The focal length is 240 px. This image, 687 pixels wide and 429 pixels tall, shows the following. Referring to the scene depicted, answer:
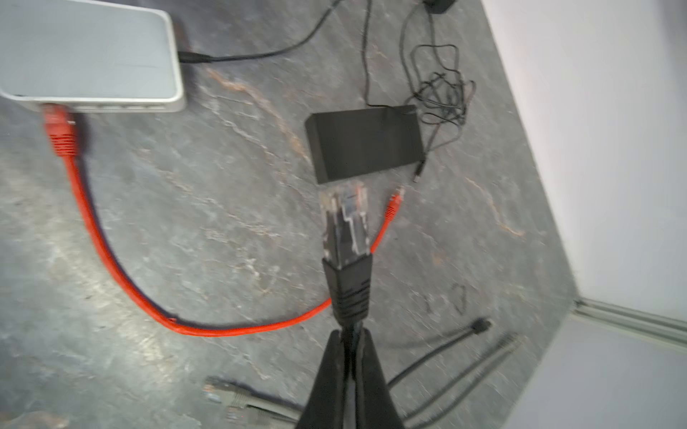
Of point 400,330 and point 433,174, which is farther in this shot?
point 433,174

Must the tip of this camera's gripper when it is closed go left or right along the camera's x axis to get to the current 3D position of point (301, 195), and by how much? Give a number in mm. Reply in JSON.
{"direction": "left", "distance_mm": 49}

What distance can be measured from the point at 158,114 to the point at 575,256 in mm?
755

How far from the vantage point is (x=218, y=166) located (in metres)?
0.229

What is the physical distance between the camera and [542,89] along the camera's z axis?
424mm

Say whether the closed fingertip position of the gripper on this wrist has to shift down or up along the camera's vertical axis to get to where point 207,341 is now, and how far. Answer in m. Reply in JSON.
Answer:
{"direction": "down", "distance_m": 0.066}

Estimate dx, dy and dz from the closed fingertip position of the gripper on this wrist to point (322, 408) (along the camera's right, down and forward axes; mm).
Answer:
(-5, -4, -36)

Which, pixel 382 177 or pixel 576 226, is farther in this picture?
pixel 576 226

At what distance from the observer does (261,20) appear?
0.818 ft

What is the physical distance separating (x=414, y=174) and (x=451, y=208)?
0.083m

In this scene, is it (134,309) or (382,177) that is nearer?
(134,309)

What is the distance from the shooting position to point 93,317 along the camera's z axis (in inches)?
7.40

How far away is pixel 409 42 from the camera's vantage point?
1.101 feet

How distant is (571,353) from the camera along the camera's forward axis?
50.8 centimetres

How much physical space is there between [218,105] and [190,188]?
78 millimetres

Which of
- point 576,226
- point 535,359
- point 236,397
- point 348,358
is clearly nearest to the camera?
point 348,358

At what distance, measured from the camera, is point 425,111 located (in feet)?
1.129

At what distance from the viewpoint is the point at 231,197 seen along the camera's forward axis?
0.233m

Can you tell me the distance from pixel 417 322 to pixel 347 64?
0.324m

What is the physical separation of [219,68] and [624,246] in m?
0.706

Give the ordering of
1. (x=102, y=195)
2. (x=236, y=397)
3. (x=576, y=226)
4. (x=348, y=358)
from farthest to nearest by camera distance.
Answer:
1. (x=576, y=226)
2. (x=236, y=397)
3. (x=102, y=195)
4. (x=348, y=358)

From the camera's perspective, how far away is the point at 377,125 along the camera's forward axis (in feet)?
0.906

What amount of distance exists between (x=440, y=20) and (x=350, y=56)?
0.178m

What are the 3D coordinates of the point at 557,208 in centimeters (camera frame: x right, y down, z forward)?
(43.2, 0.5, 49.4)

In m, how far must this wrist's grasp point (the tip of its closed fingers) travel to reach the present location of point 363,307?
0.031

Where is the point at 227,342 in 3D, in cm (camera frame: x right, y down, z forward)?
(-11.3, 12.1, 22.7)

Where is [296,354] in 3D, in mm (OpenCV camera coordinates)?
(-54, 148, 255)
